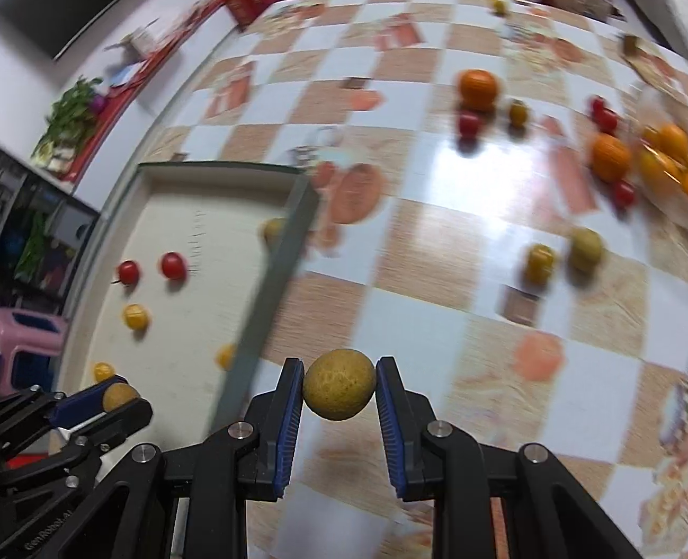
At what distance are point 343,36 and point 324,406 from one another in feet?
1.306

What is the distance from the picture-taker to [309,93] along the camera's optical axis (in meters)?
0.288

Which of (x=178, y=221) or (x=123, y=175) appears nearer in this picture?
(x=178, y=221)

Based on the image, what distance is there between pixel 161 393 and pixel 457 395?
215 millimetres

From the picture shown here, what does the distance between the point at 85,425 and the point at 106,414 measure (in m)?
0.015

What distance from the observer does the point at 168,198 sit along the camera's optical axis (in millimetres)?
287

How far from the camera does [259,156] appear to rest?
0.274 metres

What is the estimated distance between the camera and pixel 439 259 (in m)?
0.197

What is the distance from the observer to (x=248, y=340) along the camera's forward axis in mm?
187

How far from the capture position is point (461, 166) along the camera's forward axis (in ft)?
0.703

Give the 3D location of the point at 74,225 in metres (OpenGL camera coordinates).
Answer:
(-1.237, 0.258, -1.105)

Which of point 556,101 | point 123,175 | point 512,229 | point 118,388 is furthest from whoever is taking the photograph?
point 123,175

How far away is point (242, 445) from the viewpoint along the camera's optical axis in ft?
0.236

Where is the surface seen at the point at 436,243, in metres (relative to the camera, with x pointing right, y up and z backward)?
(0.059, 0.023, -0.201)

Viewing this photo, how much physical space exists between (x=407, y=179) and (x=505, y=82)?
148 mm

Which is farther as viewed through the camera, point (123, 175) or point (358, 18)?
point (123, 175)

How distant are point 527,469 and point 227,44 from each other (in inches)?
87.62

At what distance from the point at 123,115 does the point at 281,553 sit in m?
1.699

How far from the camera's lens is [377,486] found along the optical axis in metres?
0.162

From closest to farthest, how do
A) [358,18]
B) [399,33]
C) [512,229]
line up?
[512,229], [399,33], [358,18]

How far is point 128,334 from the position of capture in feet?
0.803

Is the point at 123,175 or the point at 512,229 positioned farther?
the point at 123,175

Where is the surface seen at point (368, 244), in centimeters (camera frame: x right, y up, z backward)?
(1.6, 2.3, -21.4)
